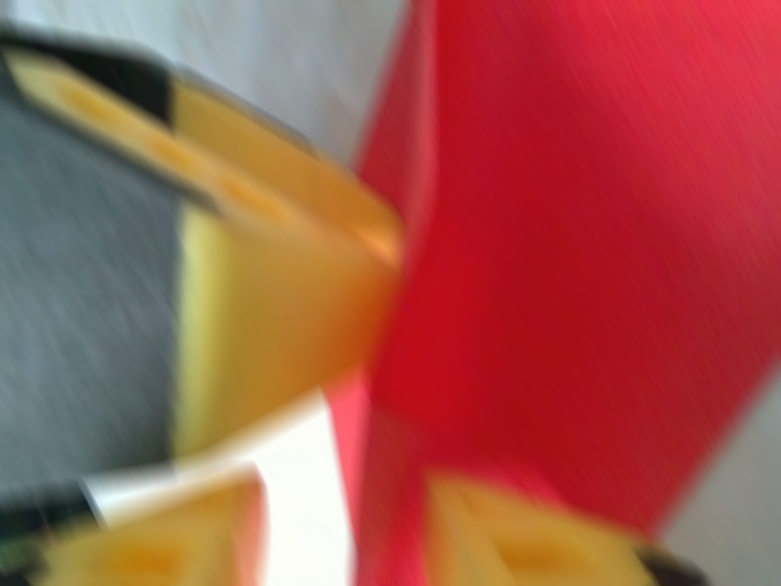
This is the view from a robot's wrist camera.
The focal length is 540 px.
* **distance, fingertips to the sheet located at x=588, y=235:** 2.5 inches
